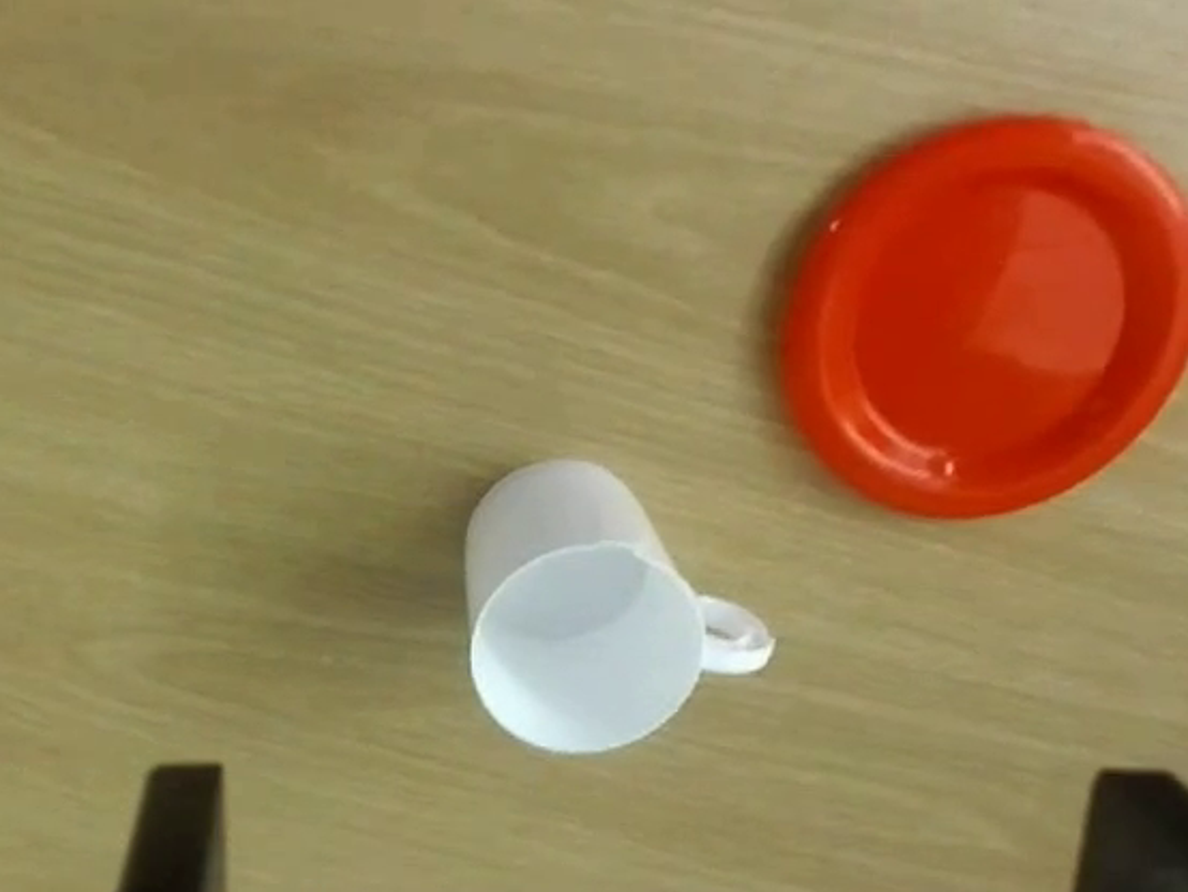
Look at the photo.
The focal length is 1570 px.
Should someone behind the camera, looking the same way, grab the orange plate at (1002, 275) with their left or right hand to avoid reaching across their body?
Right.
To find the orange plate at (1002, 275) in a copy of this photo flipped top-to-bottom, should you look on the left or right?
Right.
